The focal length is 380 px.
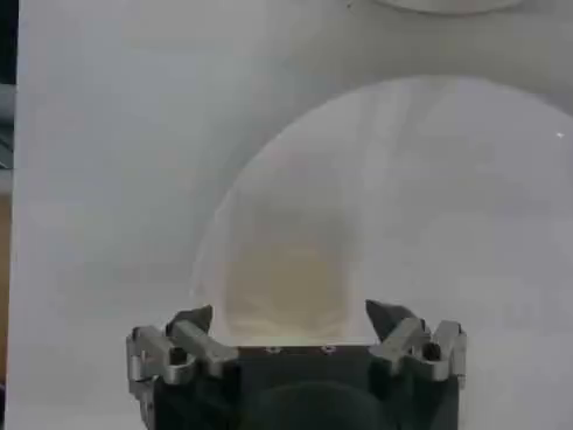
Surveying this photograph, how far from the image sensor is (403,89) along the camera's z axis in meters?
0.24

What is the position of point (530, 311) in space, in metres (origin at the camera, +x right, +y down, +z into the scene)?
(0.168, 0.066, 0.265)

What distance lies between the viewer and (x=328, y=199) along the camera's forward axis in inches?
9.83

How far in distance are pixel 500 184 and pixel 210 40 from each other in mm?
216

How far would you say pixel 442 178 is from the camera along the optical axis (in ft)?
0.84

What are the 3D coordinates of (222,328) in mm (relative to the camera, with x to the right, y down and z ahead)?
(-42, 74, 246)

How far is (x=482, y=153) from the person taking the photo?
253 mm

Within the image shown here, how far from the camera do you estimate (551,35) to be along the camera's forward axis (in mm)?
264

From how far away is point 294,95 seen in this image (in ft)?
0.84

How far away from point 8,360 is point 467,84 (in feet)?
1.16

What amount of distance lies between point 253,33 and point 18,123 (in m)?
0.17

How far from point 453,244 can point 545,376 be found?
115 mm

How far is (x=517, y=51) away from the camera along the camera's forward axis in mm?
263

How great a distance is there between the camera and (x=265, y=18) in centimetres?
25.4
